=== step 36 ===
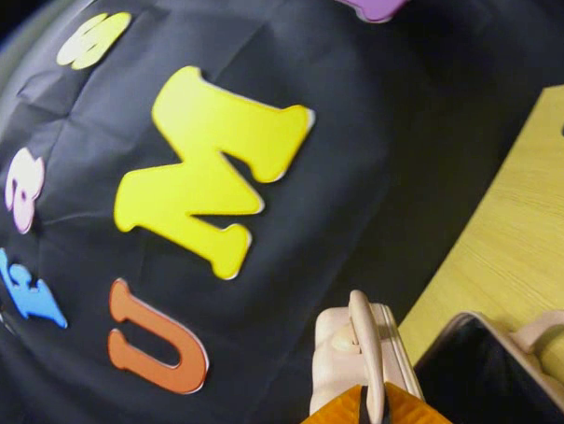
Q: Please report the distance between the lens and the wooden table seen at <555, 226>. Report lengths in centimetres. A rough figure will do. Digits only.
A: 25
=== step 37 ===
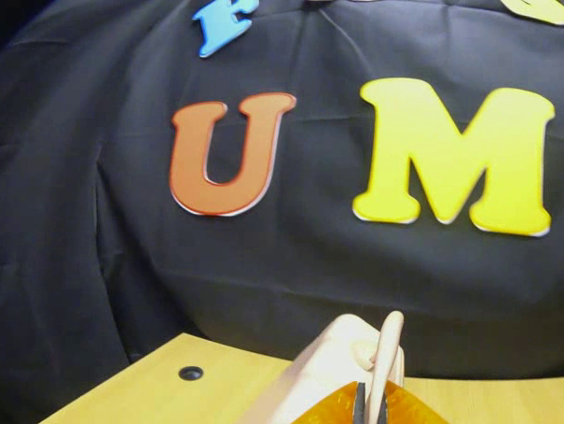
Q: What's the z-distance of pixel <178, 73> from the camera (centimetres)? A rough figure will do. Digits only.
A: 67
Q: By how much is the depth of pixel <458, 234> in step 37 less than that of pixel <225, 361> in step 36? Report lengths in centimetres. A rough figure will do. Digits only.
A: 15
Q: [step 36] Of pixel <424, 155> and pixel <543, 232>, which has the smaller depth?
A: pixel <543, 232>
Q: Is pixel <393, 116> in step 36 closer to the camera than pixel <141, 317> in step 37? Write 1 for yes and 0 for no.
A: 1
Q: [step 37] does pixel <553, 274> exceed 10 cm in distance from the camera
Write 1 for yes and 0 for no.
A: 1
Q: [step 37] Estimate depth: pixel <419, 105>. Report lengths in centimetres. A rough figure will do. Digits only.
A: 41
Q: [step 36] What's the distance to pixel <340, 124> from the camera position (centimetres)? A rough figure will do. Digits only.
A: 44
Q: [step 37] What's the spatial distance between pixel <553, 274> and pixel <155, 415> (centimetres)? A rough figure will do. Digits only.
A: 70
